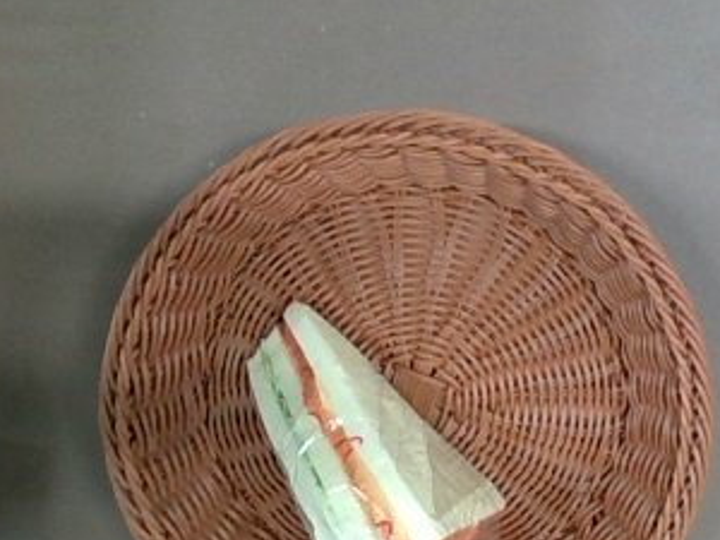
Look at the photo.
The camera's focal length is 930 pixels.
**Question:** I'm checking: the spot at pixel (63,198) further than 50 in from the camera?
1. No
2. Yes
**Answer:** 1.

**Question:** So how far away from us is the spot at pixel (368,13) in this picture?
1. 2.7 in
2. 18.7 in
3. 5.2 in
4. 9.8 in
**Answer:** 2.

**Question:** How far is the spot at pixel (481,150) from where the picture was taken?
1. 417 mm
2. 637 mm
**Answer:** 1.

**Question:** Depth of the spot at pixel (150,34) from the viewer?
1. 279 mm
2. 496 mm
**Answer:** 2.

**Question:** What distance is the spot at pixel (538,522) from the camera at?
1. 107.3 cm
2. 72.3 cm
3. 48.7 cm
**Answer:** 3.

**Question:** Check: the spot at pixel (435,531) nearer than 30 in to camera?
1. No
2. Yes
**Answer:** 2.

